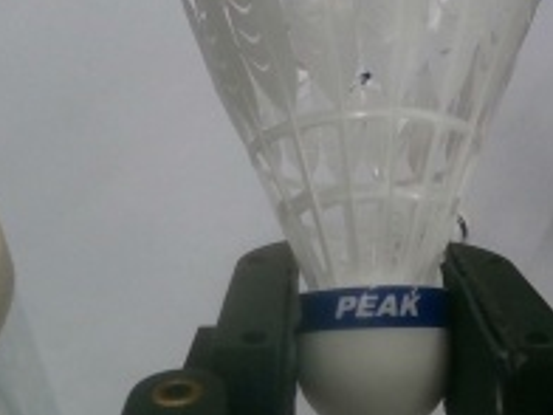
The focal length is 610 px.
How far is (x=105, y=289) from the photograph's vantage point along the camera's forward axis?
312 mm

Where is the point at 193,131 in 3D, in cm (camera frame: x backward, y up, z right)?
(-36.7, 4.4, -4.8)

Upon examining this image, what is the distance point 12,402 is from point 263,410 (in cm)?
24.5

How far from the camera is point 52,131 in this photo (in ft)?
1.13

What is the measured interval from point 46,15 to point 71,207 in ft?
0.42

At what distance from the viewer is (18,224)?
317 millimetres

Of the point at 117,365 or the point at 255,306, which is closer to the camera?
the point at 255,306

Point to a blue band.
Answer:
[371, 309]

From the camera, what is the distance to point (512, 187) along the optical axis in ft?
1.33

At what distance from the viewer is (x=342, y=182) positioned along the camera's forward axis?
0.08 meters

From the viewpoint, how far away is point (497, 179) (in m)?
0.41

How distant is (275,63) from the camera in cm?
7.8

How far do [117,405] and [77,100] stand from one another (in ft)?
0.57

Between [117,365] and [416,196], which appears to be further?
[117,365]

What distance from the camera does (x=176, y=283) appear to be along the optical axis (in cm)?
32.2

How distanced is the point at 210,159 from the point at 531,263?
212 millimetres

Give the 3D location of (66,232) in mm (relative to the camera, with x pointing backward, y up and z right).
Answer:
(-321, -14, -108)
